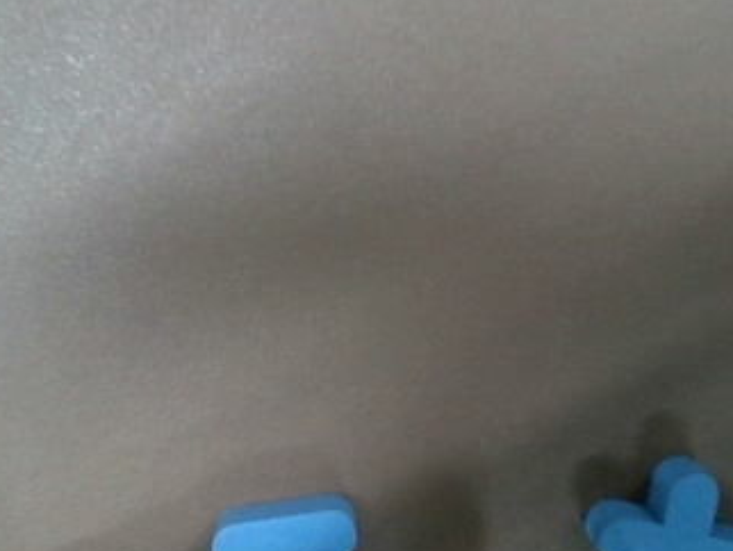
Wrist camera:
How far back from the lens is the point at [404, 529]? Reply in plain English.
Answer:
Around 0.153 m.
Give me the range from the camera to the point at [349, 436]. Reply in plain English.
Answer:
The camera is 0.150 m from the point at [349, 436].
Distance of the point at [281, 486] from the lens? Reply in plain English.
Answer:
I'd say 0.150 m.
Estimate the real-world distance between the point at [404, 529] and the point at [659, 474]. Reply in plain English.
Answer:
It comes to 0.045 m.
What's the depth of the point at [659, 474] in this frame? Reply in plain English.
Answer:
The camera is 0.154 m from the point at [659, 474].
